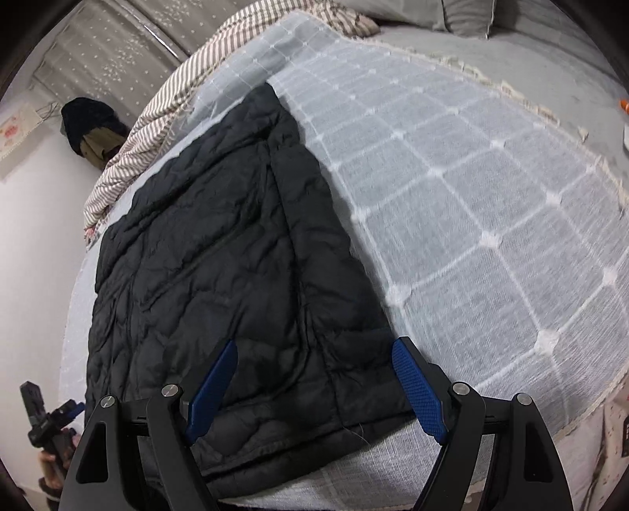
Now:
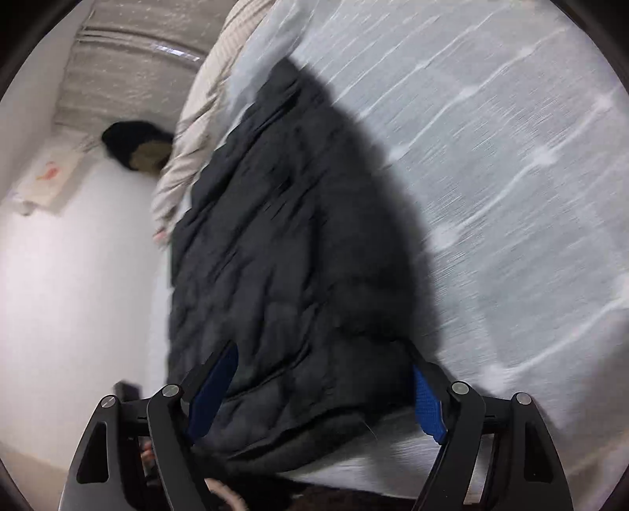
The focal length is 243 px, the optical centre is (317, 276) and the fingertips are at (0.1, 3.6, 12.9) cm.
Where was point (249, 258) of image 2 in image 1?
[205, 286]
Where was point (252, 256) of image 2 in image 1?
[209, 285]
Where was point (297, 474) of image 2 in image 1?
[248, 499]
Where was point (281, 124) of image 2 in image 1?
[251, 152]
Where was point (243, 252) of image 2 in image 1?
[197, 278]
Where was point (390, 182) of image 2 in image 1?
[355, 238]
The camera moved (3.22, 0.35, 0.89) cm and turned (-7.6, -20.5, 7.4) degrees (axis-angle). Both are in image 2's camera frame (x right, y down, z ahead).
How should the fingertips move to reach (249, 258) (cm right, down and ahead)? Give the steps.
In image 1: (205, 286)
Lens distortion: too large to triangulate
Estimated depth ≈ 19.1 cm
Right of the camera ≈ -5.5 cm
Down from the camera ≈ -1.5 cm
From the fingertips = (right, down, depth) - fingertips = (-5.5, -1.5, 19.1) - (0.1, 3.6, 12.9) = (-5.6, -5.1, 6.2) cm
If I closed now, would that point be between the fingertips? no
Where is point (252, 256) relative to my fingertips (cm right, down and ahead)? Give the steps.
In image 1: (209, 285)
Lens distortion: too large to triangulate
Estimated depth ≈ 18.8 cm
Right of the camera ≈ -5.2 cm
Down from the camera ≈ -1.6 cm
From the fingertips = (right, down, depth) - fingertips = (-5.2, -1.6, 18.8) - (0.1, 3.6, 12.9) = (-5.3, -5.2, 5.9) cm
If I closed now, would that point be between the fingertips? no
